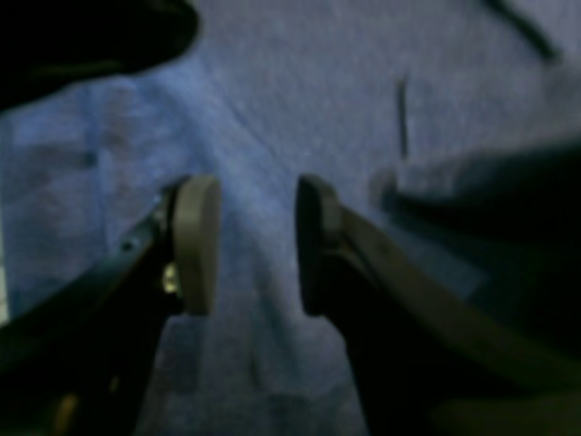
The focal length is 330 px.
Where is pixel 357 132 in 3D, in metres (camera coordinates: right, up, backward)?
(0.037, 0.048, -0.194)

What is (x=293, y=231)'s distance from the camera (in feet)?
0.584

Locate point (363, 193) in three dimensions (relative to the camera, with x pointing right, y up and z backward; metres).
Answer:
(0.038, 0.013, -0.182)

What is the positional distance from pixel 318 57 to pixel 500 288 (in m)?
0.165

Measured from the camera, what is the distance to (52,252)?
0.187 m

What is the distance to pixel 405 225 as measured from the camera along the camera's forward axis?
17.5cm

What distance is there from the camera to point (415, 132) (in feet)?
0.627

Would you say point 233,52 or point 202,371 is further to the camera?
point 233,52

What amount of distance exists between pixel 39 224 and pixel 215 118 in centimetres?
13.1

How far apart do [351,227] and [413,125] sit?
5.12 inches

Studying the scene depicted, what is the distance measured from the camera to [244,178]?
0.623 feet

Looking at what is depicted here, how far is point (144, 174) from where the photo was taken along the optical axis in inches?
7.82

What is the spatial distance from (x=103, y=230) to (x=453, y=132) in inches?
8.15

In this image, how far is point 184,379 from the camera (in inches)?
6.16

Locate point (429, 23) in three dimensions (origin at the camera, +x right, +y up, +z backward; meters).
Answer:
(0.085, 0.120, -0.215)

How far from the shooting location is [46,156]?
0.690ft

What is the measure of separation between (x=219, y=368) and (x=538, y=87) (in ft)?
0.730

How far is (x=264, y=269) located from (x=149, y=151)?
0.354 feet

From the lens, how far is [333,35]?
0.220 metres

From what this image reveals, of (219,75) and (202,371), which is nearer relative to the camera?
(202,371)
